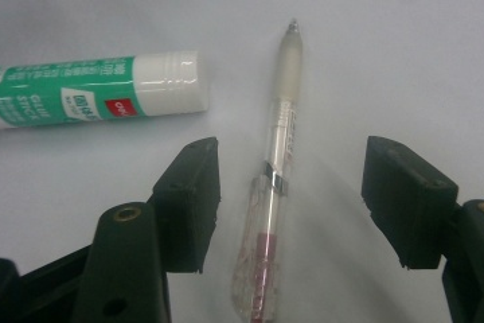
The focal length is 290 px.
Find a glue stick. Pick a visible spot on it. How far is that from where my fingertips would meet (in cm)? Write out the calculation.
Where the fingertips would meet: pixel (294, 183), depth ≈ 11.2 cm
Glue stick: pixel (141, 85), depth ≈ 11.1 cm
Ahead = object depth - fingertip depth = 11.1 - 11.2 = -0.1 cm
Right of the fingertips ≈ -5.8 cm
Down from the fingertips ≈ -3.8 cm
Straight-line distance = √(ahead² + right² + down²) = √((-0.1)² + (-5.8)² + (-3.8)²) = 6.9 cm
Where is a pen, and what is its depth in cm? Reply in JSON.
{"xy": [256, 272], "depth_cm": 10.0}
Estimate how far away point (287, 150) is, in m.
0.117
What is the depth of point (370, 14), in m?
0.159
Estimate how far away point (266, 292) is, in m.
0.099
